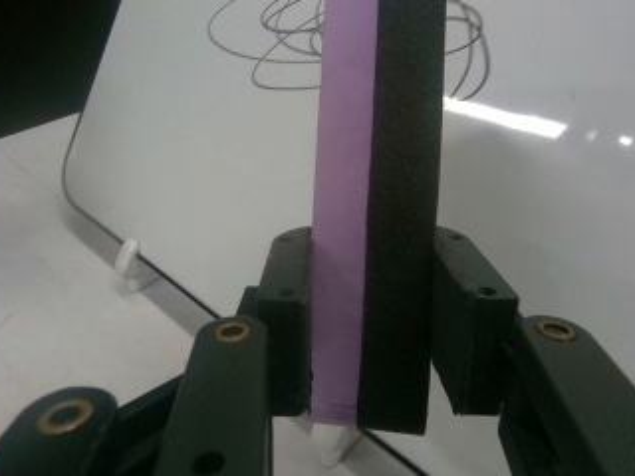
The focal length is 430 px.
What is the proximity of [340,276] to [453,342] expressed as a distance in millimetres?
27

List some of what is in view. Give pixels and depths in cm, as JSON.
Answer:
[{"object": "eraser", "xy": [376, 199], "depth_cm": 9.3}]

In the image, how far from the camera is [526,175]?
0.503 feet

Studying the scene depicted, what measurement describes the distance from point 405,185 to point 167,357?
0.198 metres

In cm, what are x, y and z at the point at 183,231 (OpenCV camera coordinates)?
(-7.7, -0.4, 25.1)

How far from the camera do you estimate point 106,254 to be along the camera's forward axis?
0.315 m

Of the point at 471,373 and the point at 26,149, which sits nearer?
the point at 471,373

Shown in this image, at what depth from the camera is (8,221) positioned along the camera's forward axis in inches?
13.92

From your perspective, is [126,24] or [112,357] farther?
[126,24]

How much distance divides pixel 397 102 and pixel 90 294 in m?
0.262

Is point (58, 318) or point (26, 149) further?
point (26, 149)

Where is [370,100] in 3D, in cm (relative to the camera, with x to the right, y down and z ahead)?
(1.2, -3.0, 9.4)

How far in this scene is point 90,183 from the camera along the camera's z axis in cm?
31.3

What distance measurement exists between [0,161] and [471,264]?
49.7 cm

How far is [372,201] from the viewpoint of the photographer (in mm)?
93

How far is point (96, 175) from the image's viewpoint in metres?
0.310

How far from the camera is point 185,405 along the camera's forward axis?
0.055 meters

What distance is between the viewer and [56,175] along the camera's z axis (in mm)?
407
